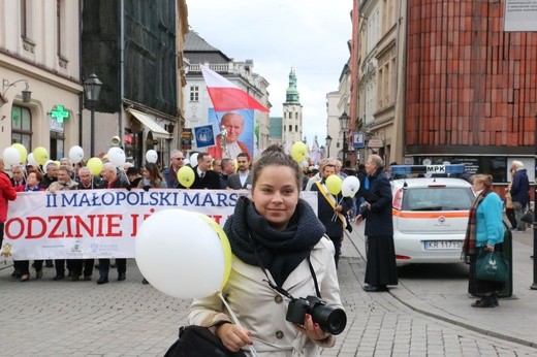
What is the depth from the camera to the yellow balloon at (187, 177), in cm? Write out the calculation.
Edge pixels: (185, 165), (185, 188)
Physical span parallel to the image plane ≈ 38.5 cm
Apparent span = 188 - 165 = 23 px
Focal length ≈ 730 px
Depth = focal length · physical span / apparent span = 730 · 38.5 / 23 = 1222.0 cm
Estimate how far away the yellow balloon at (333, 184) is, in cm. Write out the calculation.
Edge pixels: (334, 174), (334, 195)
Physical span parallel to the image plane ≈ 33.8 cm
Apparent span = 195 - 174 = 21 px
Depth = focal length · physical span / apparent span = 730 · 33.8 / 21 = 1175.0 cm
